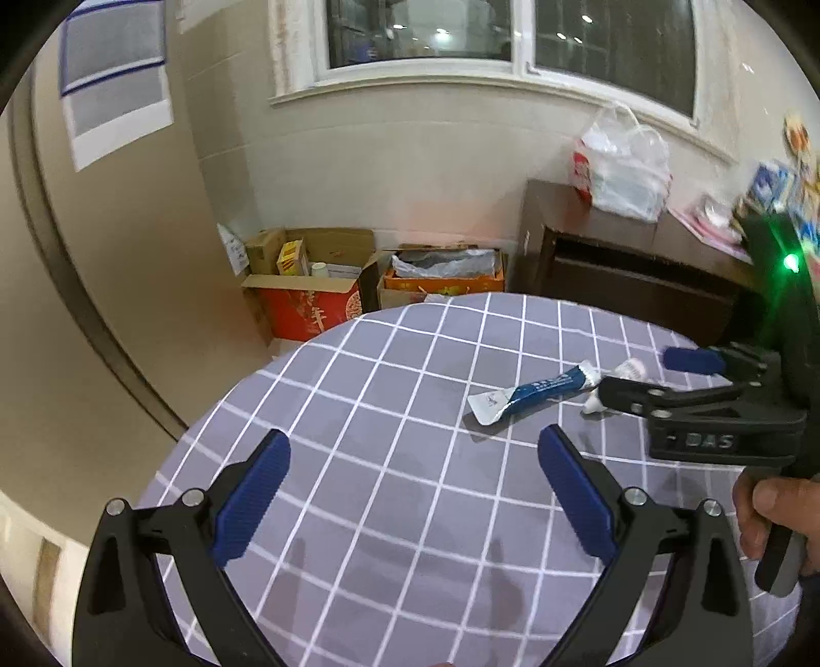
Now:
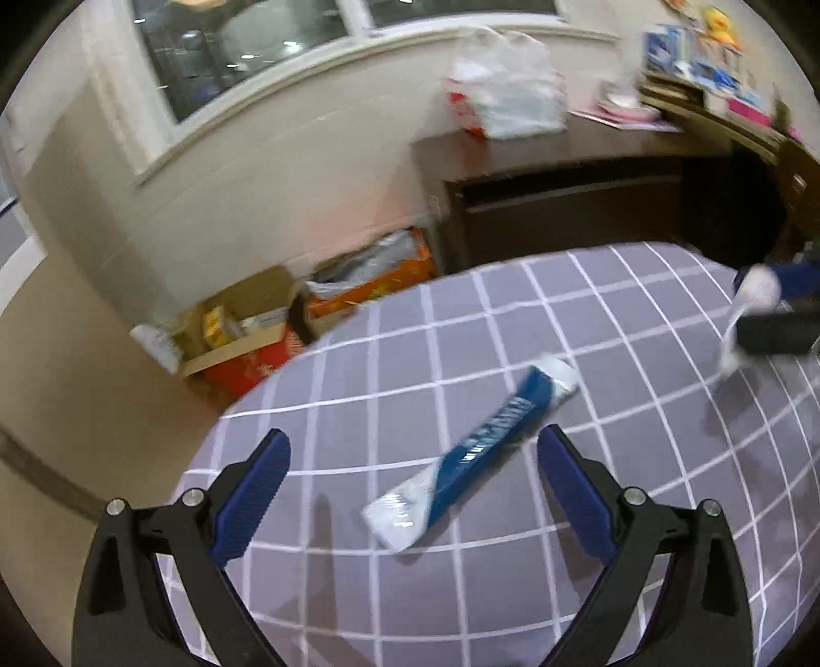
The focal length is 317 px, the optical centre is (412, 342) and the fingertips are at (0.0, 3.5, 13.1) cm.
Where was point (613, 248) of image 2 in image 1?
[649, 325]
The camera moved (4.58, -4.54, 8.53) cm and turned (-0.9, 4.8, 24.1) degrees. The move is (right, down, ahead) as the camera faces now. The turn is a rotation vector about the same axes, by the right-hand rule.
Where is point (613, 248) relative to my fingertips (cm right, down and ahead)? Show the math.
Same point in image 1: (649, 325)
Lens distortion: too large to triangulate
Estimated depth ≈ 18.1 cm
Right of the camera ≈ 14.0 cm
Down from the camera ≈ -6.6 cm
Offset = (right, down, depth) − fingertips = (14.0, -6.6, 18.1) − (0.0, 3.5, 13.1) = (14.0, -10.1, 5.0) cm
Between the fingers? no
